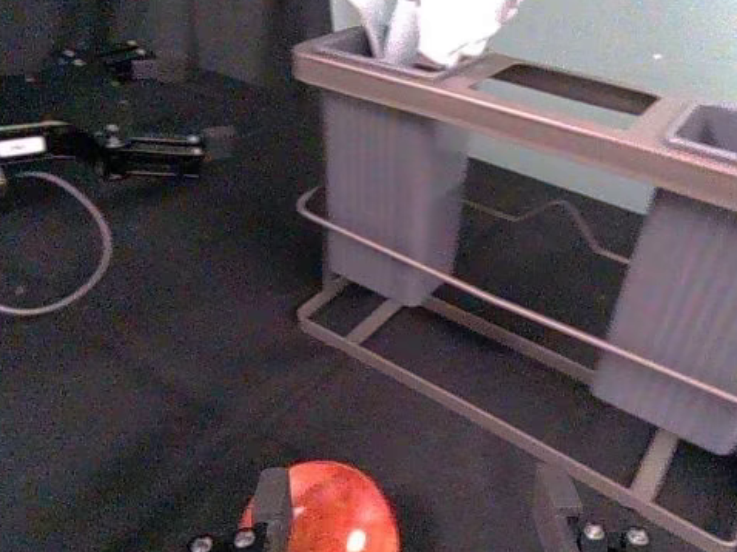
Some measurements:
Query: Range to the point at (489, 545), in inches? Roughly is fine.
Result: 10 in
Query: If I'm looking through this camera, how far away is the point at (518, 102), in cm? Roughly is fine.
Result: 22 cm
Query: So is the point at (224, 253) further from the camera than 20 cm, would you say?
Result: yes
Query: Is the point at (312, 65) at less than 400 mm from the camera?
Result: yes
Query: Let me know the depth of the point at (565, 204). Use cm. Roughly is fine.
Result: 50 cm
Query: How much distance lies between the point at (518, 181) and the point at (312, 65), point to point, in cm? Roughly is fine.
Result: 31 cm
